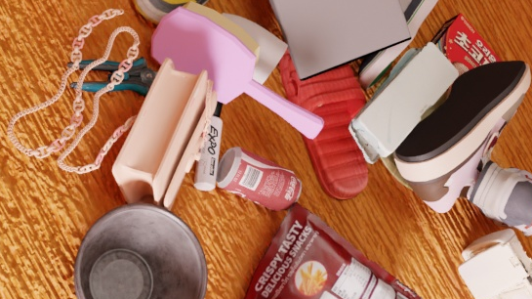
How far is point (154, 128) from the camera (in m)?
0.956
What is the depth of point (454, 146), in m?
1.201
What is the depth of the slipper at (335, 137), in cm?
118.9
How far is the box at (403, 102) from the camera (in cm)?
121.2
